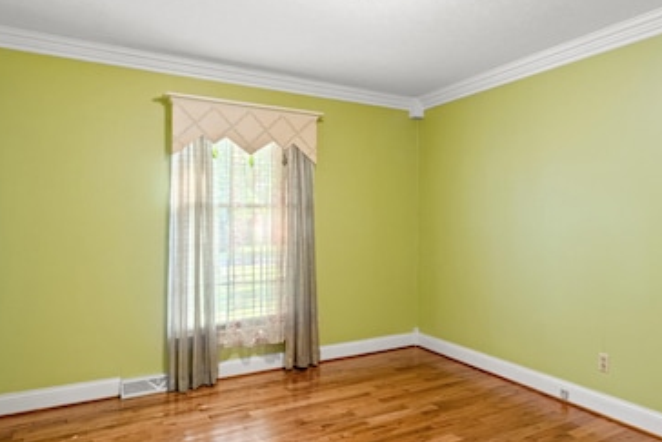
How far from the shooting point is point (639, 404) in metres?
2.87

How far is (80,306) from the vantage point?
3985 mm

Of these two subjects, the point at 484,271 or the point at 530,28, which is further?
the point at 484,271

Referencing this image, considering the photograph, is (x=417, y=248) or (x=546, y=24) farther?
(x=417, y=248)

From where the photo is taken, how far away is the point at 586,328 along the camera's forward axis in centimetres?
324

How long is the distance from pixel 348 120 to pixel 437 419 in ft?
9.35

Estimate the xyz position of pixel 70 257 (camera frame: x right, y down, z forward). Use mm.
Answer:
(-1813, 257, 3964)

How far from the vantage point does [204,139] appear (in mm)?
4203

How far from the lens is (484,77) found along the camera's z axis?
4.15 metres

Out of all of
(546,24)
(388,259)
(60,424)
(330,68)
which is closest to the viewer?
(546,24)

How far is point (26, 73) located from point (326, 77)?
7.08 ft

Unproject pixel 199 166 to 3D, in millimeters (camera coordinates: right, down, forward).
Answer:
(-994, -437, 4185)

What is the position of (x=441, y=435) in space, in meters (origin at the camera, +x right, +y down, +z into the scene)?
(0.70, 1.33, 3.03)

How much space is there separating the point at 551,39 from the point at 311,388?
3182 mm

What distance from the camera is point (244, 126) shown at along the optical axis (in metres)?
4.32

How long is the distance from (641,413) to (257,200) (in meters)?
3.31

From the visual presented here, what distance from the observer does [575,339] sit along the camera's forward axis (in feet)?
10.9

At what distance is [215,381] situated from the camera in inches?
166

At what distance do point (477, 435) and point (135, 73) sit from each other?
3.59 metres

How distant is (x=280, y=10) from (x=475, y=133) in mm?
2098

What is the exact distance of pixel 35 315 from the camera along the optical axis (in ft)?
12.7

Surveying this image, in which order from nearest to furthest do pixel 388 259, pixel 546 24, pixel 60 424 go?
pixel 546 24 < pixel 60 424 < pixel 388 259

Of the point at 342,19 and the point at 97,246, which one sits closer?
the point at 342,19
